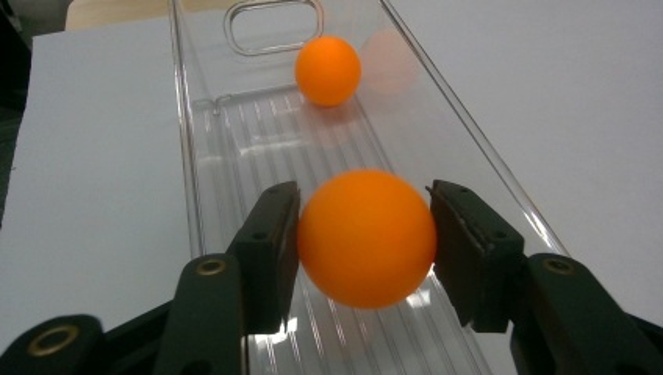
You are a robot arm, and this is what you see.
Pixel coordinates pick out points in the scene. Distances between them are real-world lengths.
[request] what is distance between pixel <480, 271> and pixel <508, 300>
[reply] 0.011 m
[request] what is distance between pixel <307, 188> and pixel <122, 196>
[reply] 0.103 m
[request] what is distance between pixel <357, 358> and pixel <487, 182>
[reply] 0.122 m
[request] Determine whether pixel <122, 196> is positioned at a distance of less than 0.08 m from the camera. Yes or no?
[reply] No
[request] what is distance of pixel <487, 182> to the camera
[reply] 0.198 m
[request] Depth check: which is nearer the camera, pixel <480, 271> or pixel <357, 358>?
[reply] Pixel <480, 271>
